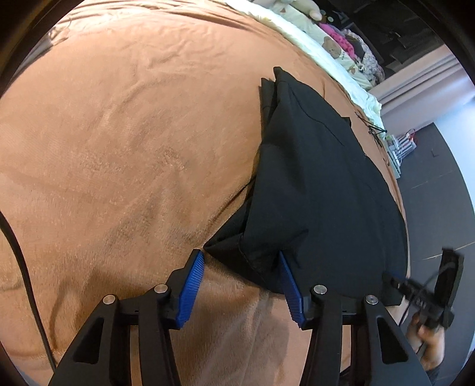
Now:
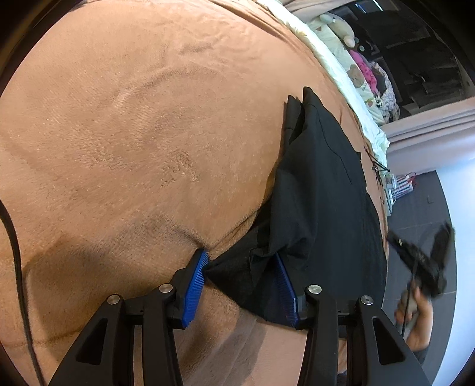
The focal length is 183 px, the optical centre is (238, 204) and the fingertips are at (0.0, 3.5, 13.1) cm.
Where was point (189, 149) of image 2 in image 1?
[173, 144]
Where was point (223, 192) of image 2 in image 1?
[212, 174]
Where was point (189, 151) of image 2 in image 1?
[173, 146]
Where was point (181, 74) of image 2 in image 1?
[153, 85]
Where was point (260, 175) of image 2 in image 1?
[245, 153]
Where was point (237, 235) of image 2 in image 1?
[232, 208]
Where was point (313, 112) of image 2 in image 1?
[284, 87]
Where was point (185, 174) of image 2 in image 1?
[172, 165]
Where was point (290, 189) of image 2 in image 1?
[275, 161]
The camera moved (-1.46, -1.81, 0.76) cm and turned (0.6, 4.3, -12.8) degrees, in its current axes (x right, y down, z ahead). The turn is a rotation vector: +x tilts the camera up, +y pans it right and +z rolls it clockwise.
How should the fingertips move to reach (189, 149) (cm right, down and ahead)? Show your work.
In image 1: (173, 144)
Lens distortion: too large to triangulate
Depth by eye ≈ 11.7 cm
Right of the camera ≈ -3.3 cm
Down from the camera ≈ -3.8 cm
Offset = (right, down, depth) − fingertips = (-3.3, -3.8, 11.7) − (0.0, 3.5, 13.1) = (-3.3, -7.3, -1.4) cm
Is that point where the fingertips would close? no
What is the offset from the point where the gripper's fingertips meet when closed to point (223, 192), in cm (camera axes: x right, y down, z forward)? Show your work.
In image 1: (212, 174)
Lens distortion: small
Without the rotation = (212, 174) rotated by (-0.6, -4.3, 12.8) degrees = (205, 169)
Shift in y = 169 − 192 = -23 px
Pixels from centre = 169 − 204 = -35 px
Depth = (focal length × move down − pixels from centre × move ahead) ÷ shift = (183 × (-1.81) − (-35) × 0.76) ÷ (-23) = (-331.23 − (-26.6)) ÷ (-23) = -304.63 ÷ (-23) = 13.2 cm
Right of the camera = (x − centre x) × depth ÷ focal length = (223 − 238) × 13.2 ÷ 183 = -1.1 cm
Down from the camera = (y − centre y) × depth ÷ focal length = (192 − 204) × 13.2 ÷ 183 = -0.9 cm
Offset = (right, down, depth) − fingertips = (-1.1, -0.9, 13.2) − (0.0, 3.5, 13.1) = (-1.1, -4.4, 0.1) cm
Is that point where the fingertips would close? no
